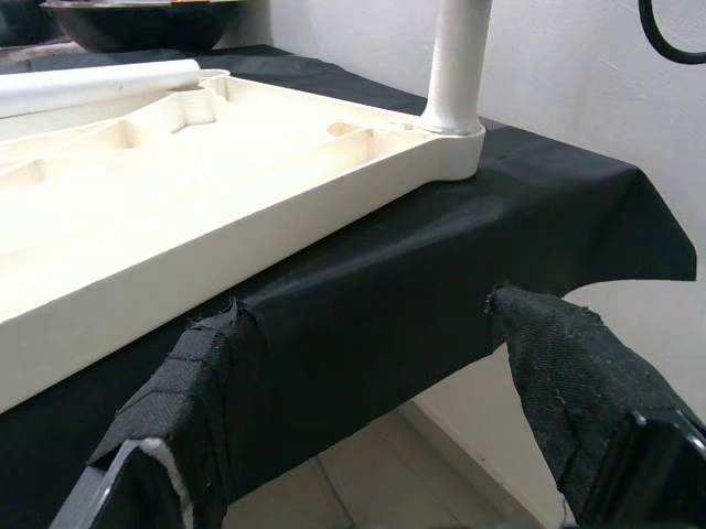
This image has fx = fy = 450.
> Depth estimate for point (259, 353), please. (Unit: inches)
4.0 inches.
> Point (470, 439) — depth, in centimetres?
82.1 centimetres.
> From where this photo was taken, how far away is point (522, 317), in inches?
3.5 inches.
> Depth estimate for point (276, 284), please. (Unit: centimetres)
19.7 centimetres.
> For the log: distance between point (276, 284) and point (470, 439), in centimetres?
74.1 centimetres.
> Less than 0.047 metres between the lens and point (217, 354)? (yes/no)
No.
